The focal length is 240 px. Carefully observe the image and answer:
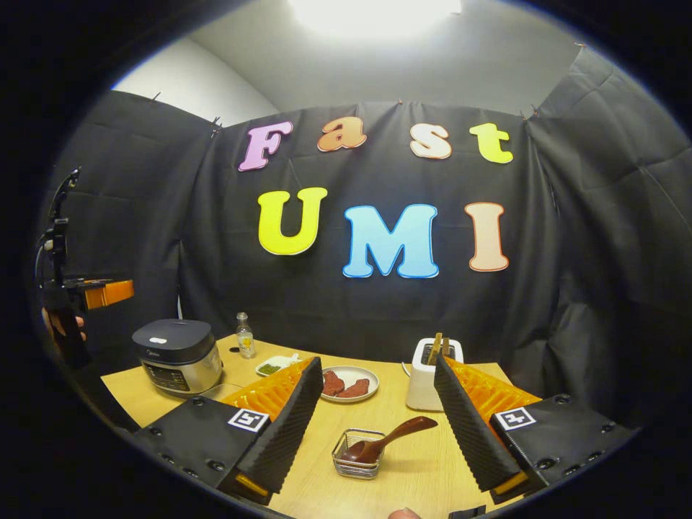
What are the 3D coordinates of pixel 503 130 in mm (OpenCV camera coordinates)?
(768, -775, 788)

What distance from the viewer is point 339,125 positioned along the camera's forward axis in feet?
3.27

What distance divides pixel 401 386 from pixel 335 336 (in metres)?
0.40

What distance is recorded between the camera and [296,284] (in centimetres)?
97.1

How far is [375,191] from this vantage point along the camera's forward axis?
3.007ft

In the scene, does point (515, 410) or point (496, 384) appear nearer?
point (515, 410)

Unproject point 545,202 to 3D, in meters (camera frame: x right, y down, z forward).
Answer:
(0.822, -0.288, 0.666)

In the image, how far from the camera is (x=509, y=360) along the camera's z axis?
0.69 metres

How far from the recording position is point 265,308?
99.9 centimetres

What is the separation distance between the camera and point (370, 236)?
35.60 inches

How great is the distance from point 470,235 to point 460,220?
0.08 meters

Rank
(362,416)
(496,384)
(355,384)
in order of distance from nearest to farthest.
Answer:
1. (496,384)
2. (362,416)
3. (355,384)

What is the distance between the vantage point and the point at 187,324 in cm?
58.5

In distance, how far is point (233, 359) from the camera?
741 millimetres

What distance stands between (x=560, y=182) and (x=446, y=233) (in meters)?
0.58

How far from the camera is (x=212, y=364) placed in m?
0.49

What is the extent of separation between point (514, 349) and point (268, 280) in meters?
1.12

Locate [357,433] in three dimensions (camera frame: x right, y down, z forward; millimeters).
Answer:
(5, 437, 371)

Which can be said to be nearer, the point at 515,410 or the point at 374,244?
the point at 515,410

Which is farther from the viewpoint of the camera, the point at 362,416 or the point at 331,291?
the point at 331,291

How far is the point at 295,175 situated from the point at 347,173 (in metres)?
0.26

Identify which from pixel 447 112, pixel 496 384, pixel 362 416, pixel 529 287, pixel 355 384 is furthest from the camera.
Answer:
pixel 447 112

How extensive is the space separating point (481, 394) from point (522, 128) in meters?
1.38
